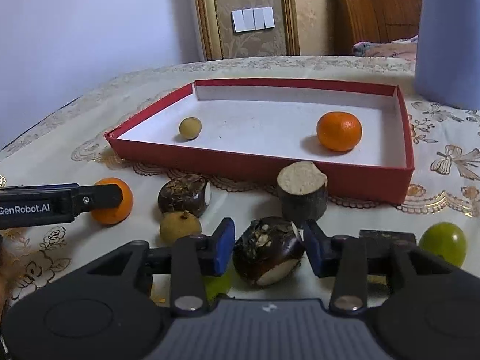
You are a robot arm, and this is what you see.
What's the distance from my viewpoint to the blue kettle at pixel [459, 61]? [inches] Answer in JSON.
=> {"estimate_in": 12.0}
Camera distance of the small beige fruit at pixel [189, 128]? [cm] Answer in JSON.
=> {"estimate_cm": 30.9}
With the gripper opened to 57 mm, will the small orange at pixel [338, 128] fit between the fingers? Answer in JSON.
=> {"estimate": true}
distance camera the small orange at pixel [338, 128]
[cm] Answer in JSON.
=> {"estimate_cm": 24.5}
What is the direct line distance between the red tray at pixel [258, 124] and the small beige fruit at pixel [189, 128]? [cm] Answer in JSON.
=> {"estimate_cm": 8.4}
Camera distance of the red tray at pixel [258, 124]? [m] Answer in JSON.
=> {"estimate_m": 0.331}
